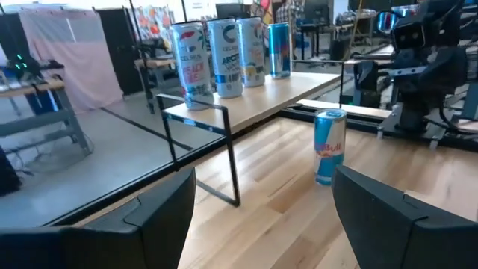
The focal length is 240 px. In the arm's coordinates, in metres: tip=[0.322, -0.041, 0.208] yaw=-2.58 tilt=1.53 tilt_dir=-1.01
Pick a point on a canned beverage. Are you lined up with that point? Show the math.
Canned beverage: at (329, 135)
Where the gripper would land if lowered vertically: below the image
Gap right in the image ≈ 0.132 m
Gap up in the image ≈ 0.283 m
Image right, in the arm's axes = (cos(yaw), sin(yaw)) = (cos(-2.58), sin(-2.58)) = (-0.846, -0.533)
Image up, in the arm's axes = (-sin(yaw), cos(yaw)) = (0.533, -0.846)
Move = gap right * image right + gap up * image up = 0.132 * (-0.846, -0.533) + 0.283 * (0.533, -0.846) = (0.039, -0.310) m
New position = tip + move = (0.322, -0.041) + (0.039, -0.310) = (0.361, -0.351) m
Distance to move = sqrt(0.039^2 + (-0.310)^2) = 0.312 m
Lined up (within 0.02 m)? 0.312 >= 0.02, so no
